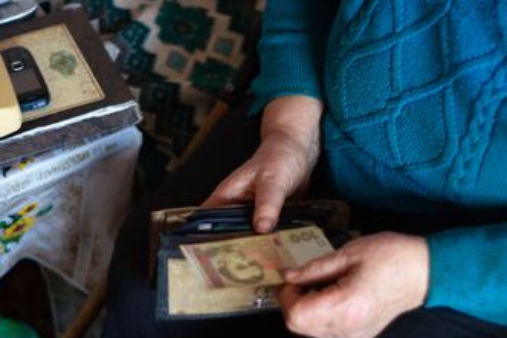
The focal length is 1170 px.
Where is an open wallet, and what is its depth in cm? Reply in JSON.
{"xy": [220, 228], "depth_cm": 111.0}
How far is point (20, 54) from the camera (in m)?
1.24
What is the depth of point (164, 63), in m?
1.49
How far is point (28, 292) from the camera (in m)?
1.82
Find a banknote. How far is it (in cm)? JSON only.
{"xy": [255, 257], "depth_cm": 107.6}
